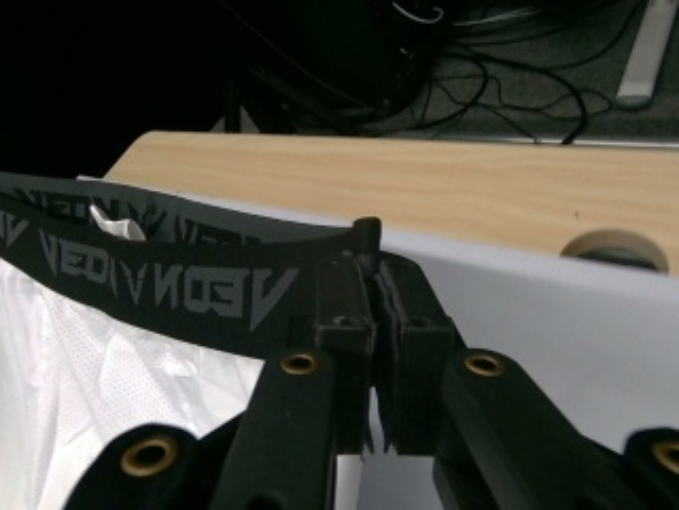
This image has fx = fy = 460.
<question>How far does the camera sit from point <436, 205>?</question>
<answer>320 mm</answer>
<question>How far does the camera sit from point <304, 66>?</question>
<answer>1381 mm</answer>
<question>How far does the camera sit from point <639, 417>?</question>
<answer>188 mm</answer>
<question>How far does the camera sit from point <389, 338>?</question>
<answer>80 mm</answer>
